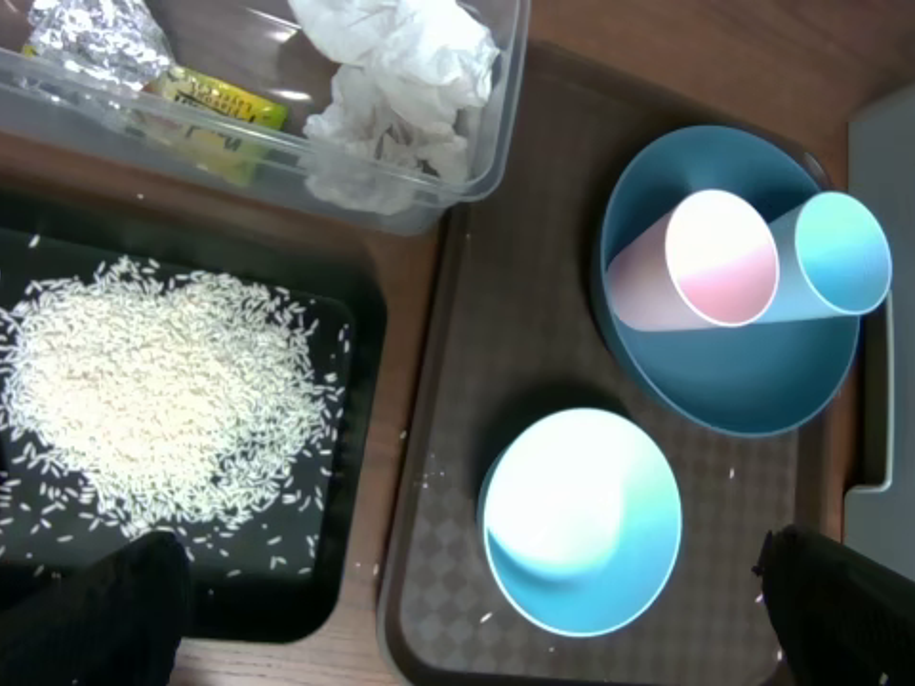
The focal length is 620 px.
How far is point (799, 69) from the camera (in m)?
0.51
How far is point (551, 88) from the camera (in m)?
0.42
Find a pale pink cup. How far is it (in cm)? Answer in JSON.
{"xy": [702, 284], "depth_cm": 37.7}
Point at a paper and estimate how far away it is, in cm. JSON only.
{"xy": [414, 48], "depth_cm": 32.4}
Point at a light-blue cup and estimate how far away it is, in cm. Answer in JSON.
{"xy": [578, 498], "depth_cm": 37.4}
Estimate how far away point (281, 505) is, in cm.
32.9
